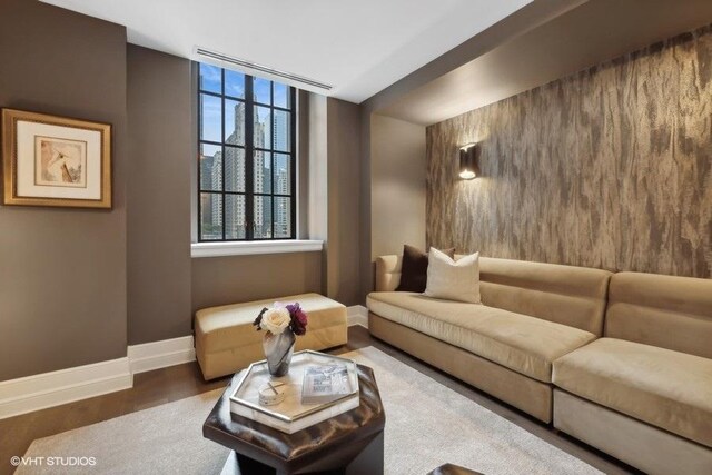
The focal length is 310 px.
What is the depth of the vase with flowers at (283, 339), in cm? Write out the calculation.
Edges: (280, 302), (280, 376)
Real span ~ 37.4 cm
Span in pixels = 376 - 302 = 74 px
Depth = focal length * real span / span in pixels = 310 * 37.4 / 74 = 156.7 cm
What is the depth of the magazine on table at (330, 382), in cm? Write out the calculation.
Edges: (302, 384), (353, 384)
Real span ~ 23.9 cm
Span in pixels = 353 - 302 = 51 px
Depth = focal length * real span / span in pixels = 310 * 23.9 / 51 = 145.3 cm
